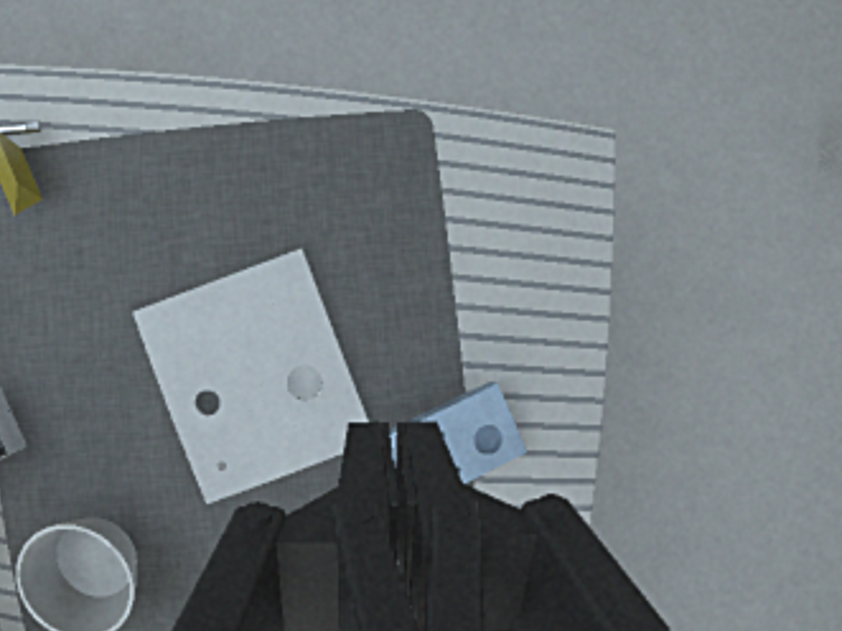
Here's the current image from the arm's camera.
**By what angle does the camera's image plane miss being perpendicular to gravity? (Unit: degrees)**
11

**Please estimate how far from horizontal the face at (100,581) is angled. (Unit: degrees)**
2

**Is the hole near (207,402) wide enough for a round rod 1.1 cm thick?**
yes

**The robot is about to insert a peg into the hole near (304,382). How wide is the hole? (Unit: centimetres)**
2.4

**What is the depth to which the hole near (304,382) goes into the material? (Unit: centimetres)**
0.7

